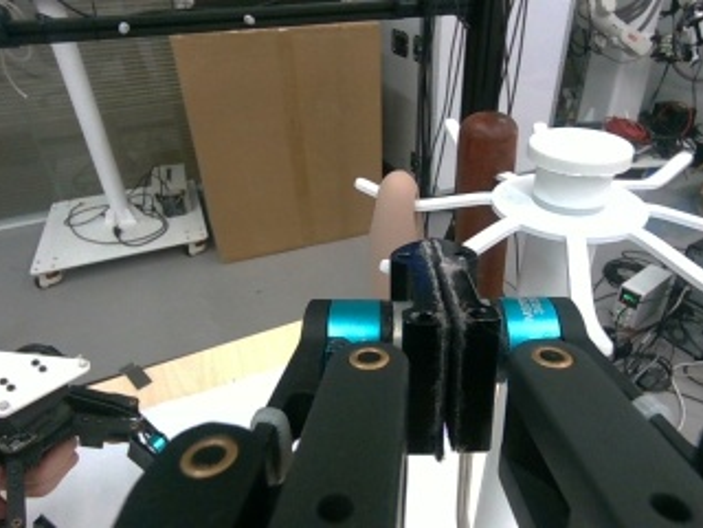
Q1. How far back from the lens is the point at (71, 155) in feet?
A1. About 7.7 feet.

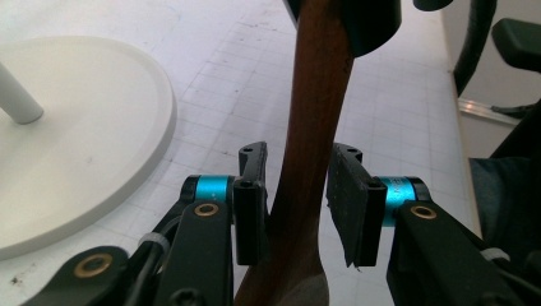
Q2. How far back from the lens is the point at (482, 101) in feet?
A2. About 4.0 feet.

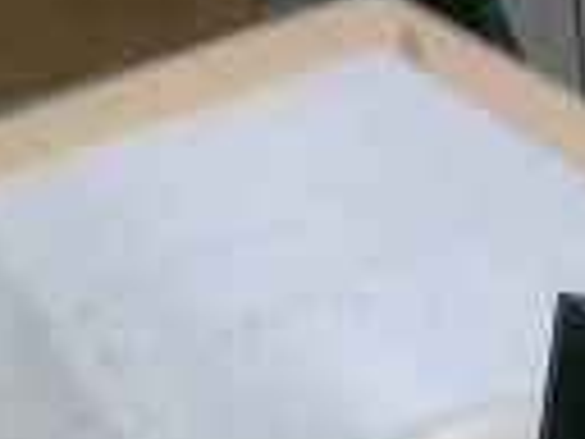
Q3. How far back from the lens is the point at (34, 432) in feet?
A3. About 1.3 feet.

